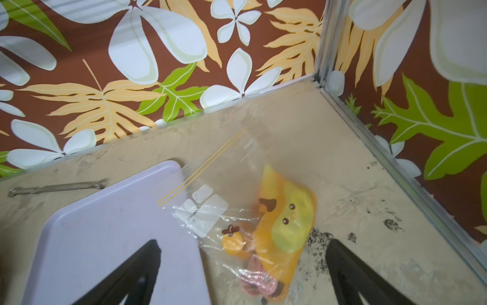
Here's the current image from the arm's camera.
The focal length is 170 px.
What forward distance along the approach axis separates the fingertips from the ziploc bag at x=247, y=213? Reply in plain English.

The fingertips would draw even with the ziploc bag after a forward move of 4.2 inches.

How far left or right should I steer the arm to line up with the ziploc bag? Reply in plain English.

The sideways correction needed to align the end effector with the ziploc bag is 0.2 inches right.

